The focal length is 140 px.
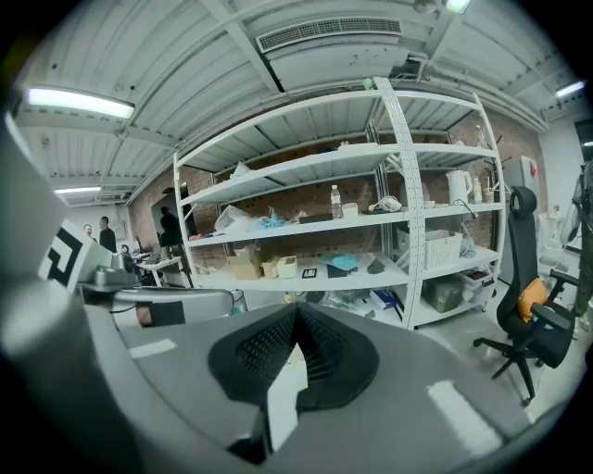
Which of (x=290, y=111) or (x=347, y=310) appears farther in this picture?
(x=347, y=310)

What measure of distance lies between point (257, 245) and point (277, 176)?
2.072 feet

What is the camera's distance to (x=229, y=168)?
62.07 inches

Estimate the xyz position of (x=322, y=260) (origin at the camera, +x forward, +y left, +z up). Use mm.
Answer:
(1079, -194, -200)

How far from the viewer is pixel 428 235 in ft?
2.83

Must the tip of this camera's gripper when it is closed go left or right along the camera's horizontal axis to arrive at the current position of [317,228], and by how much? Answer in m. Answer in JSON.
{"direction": "right", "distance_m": 0.126}

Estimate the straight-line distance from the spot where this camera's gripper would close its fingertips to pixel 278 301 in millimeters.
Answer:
1522

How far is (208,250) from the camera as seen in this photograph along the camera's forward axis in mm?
2014

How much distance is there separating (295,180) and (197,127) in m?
2.09

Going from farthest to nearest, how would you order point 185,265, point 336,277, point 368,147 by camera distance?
1. point 185,265
2. point 336,277
3. point 368,147

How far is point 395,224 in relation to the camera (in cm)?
125.4

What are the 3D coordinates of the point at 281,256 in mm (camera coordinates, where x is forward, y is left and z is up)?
(1688, 207, -266)

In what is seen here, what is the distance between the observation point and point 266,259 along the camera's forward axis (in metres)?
1.28

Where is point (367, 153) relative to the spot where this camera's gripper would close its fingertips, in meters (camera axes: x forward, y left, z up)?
(0.601, -0.415, 0.538)

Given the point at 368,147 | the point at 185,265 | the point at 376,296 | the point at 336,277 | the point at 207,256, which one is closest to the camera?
the point at 368,147

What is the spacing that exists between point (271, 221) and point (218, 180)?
130.1cm

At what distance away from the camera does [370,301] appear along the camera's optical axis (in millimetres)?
1164

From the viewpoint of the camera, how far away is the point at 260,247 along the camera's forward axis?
1218 mm

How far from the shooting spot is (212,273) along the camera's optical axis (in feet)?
4.75

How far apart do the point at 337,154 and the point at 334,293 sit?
116.4cm

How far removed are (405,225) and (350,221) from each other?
84.2 cm

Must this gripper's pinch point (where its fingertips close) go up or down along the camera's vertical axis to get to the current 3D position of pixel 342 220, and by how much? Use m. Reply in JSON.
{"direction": "up", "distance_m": 0.140}

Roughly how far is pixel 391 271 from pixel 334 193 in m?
0.69

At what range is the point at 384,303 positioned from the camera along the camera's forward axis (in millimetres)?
1004

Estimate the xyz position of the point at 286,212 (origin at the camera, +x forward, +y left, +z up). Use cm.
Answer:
(158.0, 13.0, 26.1)

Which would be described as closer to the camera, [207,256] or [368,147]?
[368,147]

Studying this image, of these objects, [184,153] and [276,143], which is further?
[184,153]
